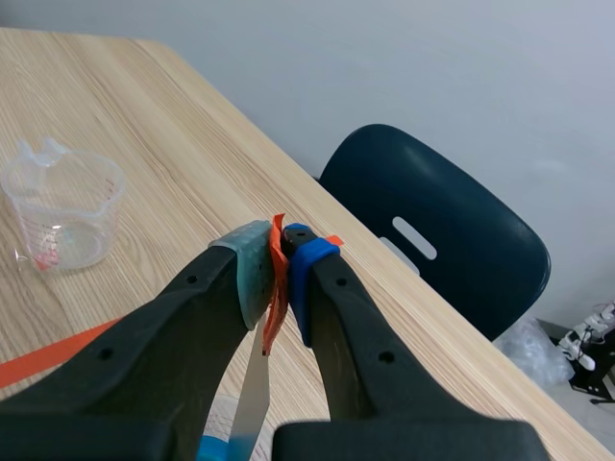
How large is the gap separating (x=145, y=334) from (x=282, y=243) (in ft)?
0.180

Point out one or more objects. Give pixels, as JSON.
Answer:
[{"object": "plate", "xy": [251, 400]}]

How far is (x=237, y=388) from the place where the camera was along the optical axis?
328mm

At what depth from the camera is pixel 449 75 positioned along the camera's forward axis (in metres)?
1.002

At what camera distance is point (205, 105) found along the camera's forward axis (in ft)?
2.263

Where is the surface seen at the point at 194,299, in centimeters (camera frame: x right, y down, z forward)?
(-2.5, 1.5, 8.0)

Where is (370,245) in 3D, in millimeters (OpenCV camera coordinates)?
(82, 24, 546)

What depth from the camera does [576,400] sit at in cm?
146.4

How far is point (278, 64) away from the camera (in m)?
1.017

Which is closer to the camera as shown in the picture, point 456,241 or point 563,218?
point 456,241

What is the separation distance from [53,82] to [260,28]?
0.551 meters

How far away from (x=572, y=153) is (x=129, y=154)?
119.4 cm

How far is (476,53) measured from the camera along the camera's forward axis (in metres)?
0.963

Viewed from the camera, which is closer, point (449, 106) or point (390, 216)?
point (390, 216)

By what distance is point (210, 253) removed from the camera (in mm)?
99

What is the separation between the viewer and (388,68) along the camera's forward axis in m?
1.004

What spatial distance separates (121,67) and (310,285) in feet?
2.463

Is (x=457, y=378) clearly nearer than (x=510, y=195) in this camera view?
Yes
